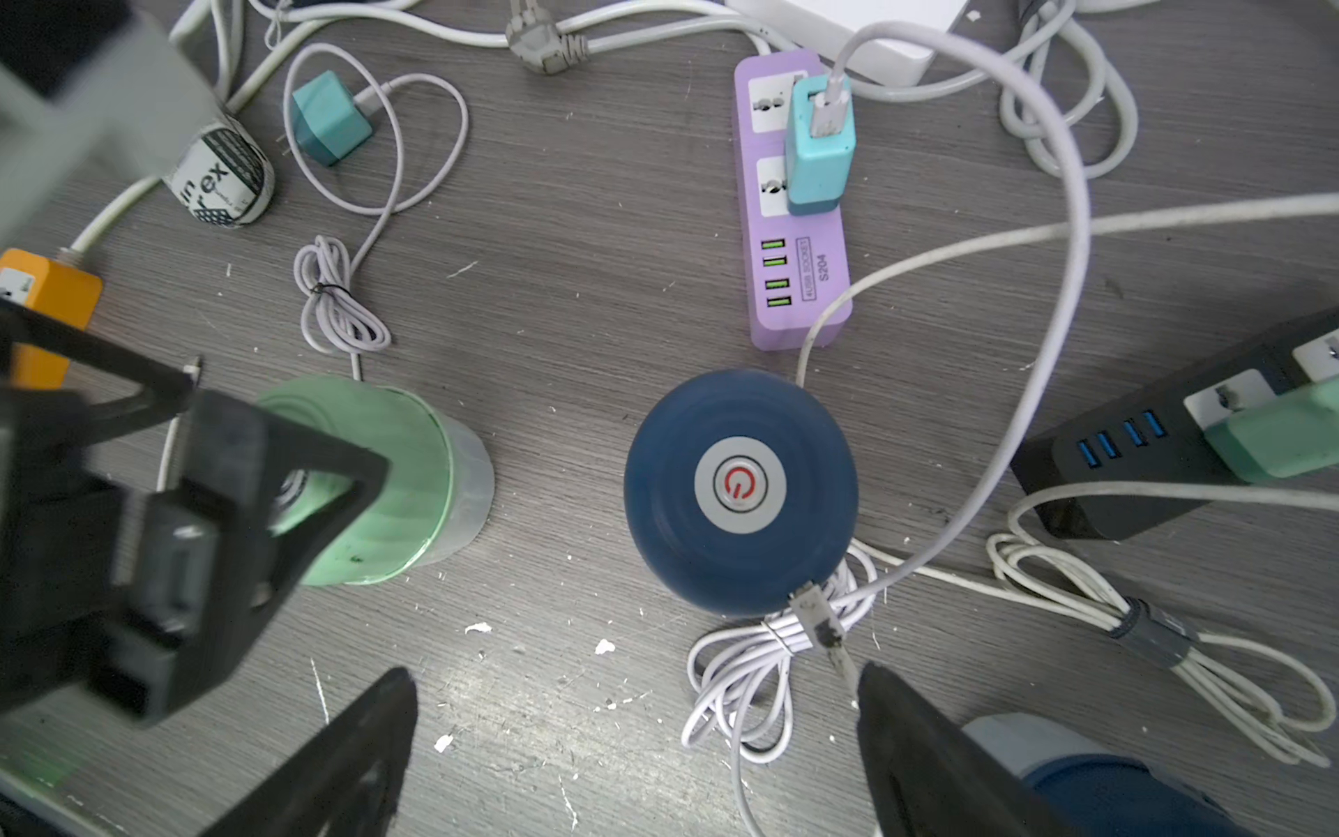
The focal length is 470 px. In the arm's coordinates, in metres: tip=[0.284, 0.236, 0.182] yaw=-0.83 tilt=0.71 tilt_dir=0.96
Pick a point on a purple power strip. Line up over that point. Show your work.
Purple power strip: pixel (796, 252)
Spot straight below the gripper: (704, 594)
Offset right in the image ≈ 0.055 m
Offset up in the image ≈ 0.167 m
Image right, in the arm's axes = (cos(yaw), sin(yaw)) = (cos(-0.83), sin(-0.83)) = (0.675, -0.738)
Image up, in the arm's axes = (-sin(yaw), cos(yaw)) = (0.738, 0.675)
Move = offset right × image right + offset up × image up = 0.055 × (0.675, -0.738) + 0.167 × (0.738, 0.675) = (0.160, 0.072) m
Target = tip + move = (0.284, 0.236) + (0.160, 0.072) = (0.444, 0.308) m
Distance to move = √(0.160² + 0.072²) = 0.175 m
Already lined up (within 0.02 m)? 0.175 ≥ 0.02, so no
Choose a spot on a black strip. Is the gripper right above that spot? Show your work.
Black strip: pixel (1173, 448)
Spot straight below the gripper: (704, 594)
Offset right in the image ≈ 0.212 m
Offset up in the image ≈ 0.065 m
Image right, in the arm's axes = (cos(yaw), sin(yaw)) = (cos(-0.83), sin(-0.83)) = (0.675, -0.738)
Image up, in the arm's axes = (-sin(yaw), cos(yaw)) = (0.738, 0.675)
Move = offset right × image right + offset up × image up = 0.212 × (0.675, -0.738) + 0.065 × (0.738, 0.675) = (0.191, -0.113) m
Target = tip + move = (0.284, 0.236) + (0.191, -0.113) = (0.475, 0.123) m
Distance to move = √(0.191² + (-0.113)²) = 0.222 m
Lined up (within 0.02 m)? 0.222 ≥ 0.02, so no
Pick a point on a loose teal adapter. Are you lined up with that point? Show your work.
Loose teal adapter: pixel (329, 127)
Spot straight below the gripper: (704, 594)
Offset right in the image ≈ -0.241 m
Offset up in the image ≈ 0.279 m
Image right, in the arm's axes = (cos(yaw), sin(yaw)) = (cos(-0.83), sin(-0.83)) = (0.675, -0.738)
Image up, in the arm's axes = (-sin(yaw), cos(yaw)) = (0.738, 0.675)
Move = offset right × image right + offset up × image up = -0.241 × (0.675, -0.738) + 0.279 × (0.738, 0.675) = (0.043, 0.366) m
Target = tip + move = (0.284, 0.236) + (0.043, 0.366) = (0.327, 0.602) m
Distance to move = √(0.043² + 0.366²) = 0.369 m
Lined up (within 0.02 m)? 0.369 ≥ 0.02, so no
